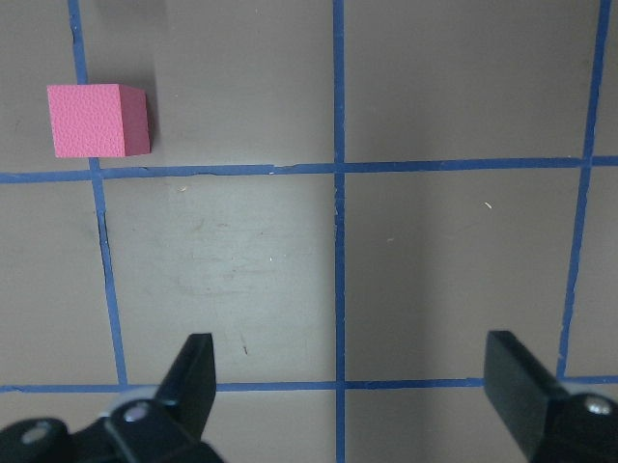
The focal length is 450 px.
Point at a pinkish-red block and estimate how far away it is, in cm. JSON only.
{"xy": [99, 121], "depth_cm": 37.3}
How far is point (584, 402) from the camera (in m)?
0.100
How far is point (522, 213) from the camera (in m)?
0.450
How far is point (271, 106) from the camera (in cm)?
42.7
